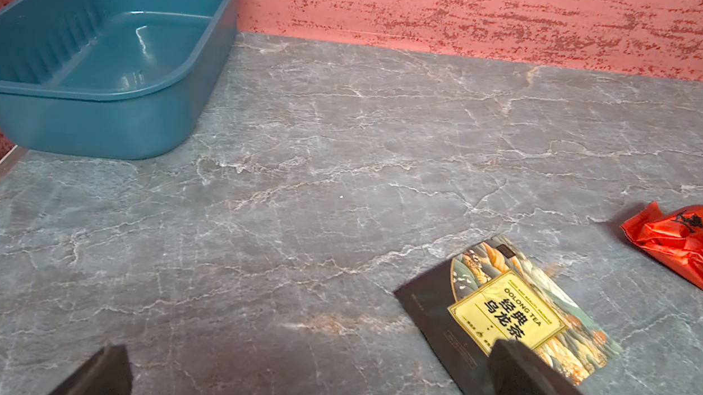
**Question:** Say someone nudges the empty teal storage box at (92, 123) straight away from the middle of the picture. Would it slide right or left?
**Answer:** left

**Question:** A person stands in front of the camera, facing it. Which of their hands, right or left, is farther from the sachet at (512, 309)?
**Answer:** right

